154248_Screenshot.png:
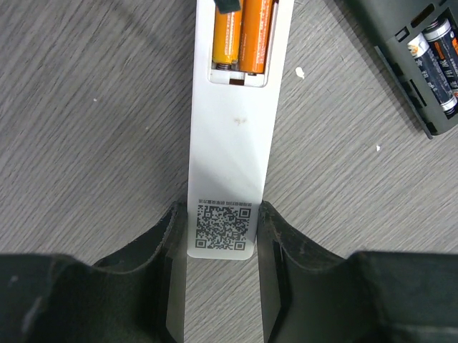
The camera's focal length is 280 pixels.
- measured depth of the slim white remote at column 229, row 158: 12.3 cm
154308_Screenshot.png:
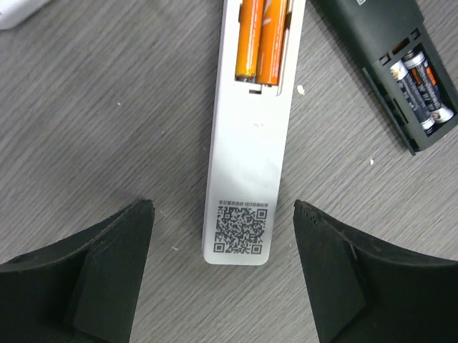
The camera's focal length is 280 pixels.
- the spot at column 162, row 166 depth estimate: 15.2 cm
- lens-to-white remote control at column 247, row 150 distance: 13.5 cm
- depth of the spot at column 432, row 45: 14.7 cm
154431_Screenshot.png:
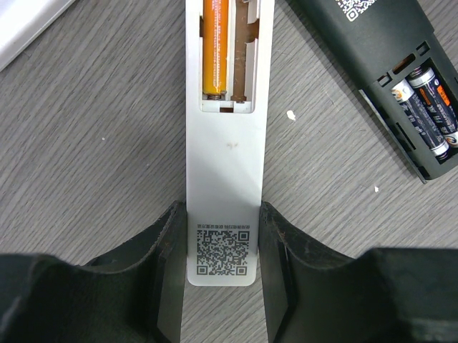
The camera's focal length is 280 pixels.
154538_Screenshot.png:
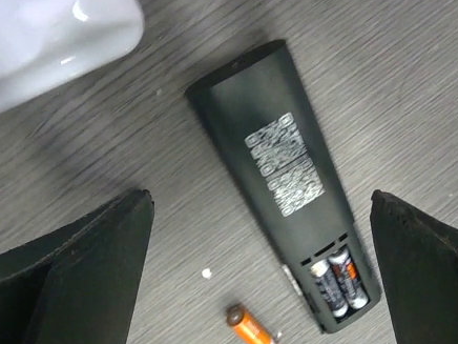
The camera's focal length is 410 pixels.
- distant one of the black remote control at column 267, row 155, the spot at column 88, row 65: The black remote control at column 267, row 155
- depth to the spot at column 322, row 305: 19.9 cm
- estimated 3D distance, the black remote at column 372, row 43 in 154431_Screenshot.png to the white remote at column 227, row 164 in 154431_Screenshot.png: 8.2 cm
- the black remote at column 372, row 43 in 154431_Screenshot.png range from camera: 12.0 cm
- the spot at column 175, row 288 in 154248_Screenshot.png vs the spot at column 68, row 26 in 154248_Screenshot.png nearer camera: The spot at column 175, row 288 in 154248_Screenshot.png
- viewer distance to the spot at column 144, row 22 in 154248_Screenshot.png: 11.8 cm
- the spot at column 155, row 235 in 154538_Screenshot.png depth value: 16.9 cm
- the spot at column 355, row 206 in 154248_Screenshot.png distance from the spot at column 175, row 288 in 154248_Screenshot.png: 11.9 cm
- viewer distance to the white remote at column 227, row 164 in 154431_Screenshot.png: 12.5 cm
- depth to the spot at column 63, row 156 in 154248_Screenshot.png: 13.6 cm
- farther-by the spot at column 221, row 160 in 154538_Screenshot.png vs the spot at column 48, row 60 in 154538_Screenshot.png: 4.8 cm
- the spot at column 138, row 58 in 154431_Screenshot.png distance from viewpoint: 13.4 cm
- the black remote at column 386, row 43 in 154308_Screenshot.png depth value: 14.0 cm
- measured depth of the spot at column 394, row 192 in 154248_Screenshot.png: 16.5 cm
